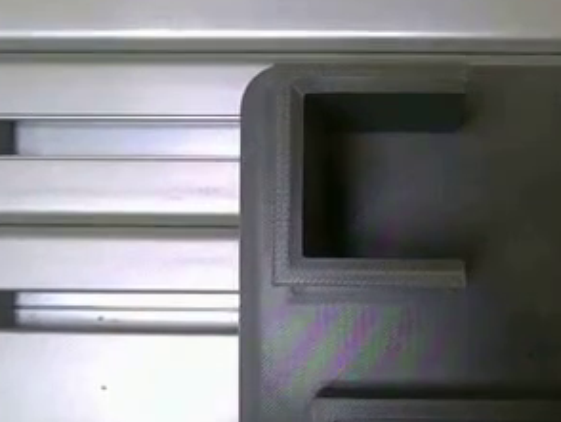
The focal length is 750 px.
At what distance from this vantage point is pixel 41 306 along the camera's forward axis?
185 mm

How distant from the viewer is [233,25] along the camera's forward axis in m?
0.177

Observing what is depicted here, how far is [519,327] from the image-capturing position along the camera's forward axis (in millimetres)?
155

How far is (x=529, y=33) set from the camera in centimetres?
16.5

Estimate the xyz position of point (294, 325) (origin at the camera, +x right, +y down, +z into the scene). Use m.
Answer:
(0.003, 0.025, 0.162)

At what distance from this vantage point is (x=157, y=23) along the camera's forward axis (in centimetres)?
18.0

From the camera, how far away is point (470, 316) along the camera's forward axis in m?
0.157

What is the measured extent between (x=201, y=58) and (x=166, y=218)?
3.7 centimetres

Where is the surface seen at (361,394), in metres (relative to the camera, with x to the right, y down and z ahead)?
(0.017, 0.039, 0.158)

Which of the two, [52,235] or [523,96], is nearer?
[523,96]

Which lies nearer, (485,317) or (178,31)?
(485,317)

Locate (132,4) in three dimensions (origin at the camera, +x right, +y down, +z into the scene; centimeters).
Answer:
(-3.3, -4.6, 18.2)

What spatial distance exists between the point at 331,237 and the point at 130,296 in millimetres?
51

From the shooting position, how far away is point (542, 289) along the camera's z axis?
6.08 inches

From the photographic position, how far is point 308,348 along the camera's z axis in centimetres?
16.1

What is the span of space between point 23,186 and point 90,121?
0.021 m

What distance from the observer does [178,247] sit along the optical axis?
0.176m

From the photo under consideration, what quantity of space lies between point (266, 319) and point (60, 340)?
0.164 ft

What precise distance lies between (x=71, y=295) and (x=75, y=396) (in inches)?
0.92

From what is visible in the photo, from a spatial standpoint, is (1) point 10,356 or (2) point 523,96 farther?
(1) point 10,356

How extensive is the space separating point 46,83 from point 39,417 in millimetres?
77
